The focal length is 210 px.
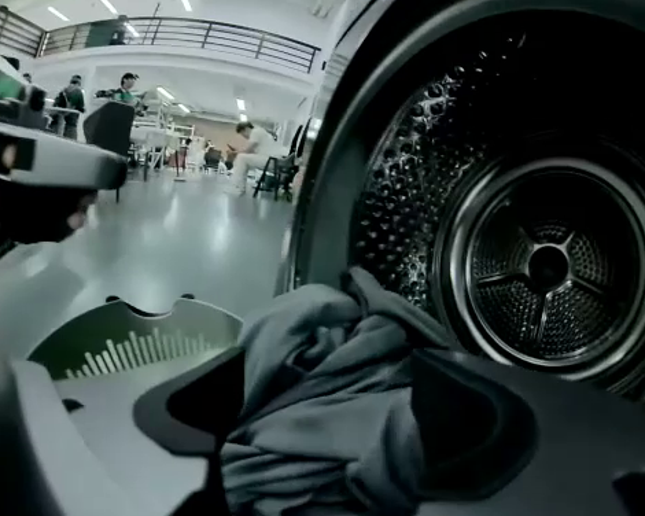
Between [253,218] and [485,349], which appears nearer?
[485,349]

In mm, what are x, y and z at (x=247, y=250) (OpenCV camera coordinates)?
(-486, -47, 1301)

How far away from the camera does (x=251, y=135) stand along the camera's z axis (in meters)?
2.680

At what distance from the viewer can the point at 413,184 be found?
1.446ft

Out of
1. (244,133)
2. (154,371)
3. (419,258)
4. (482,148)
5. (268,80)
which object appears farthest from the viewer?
(268,80)

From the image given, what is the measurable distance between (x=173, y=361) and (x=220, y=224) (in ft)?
4.965

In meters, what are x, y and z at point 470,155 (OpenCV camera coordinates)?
(0.349, -0.238, 0.394)

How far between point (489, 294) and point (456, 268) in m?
0.111

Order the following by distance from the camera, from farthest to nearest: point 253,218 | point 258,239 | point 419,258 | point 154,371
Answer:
1. point 253,218
2. point 258,239
3. point 419,258
4. point 154,371

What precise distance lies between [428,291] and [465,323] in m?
0.132

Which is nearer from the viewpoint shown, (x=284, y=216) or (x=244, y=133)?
(x=284, y=216)

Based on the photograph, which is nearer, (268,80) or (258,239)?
(258,239)

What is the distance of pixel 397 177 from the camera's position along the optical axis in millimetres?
418

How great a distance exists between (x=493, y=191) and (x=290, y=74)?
5373 mm

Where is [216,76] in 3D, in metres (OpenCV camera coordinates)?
(-2.484, -4.178, 3.482)

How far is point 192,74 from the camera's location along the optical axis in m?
3.345

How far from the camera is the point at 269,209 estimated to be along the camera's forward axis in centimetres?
247.5

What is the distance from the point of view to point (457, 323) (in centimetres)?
49.0

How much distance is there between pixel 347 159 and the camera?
25.4 cm

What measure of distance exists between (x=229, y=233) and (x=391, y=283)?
132.8cm

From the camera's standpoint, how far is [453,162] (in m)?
0.415

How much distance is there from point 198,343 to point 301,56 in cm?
607.1

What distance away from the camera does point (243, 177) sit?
2948 millimetres
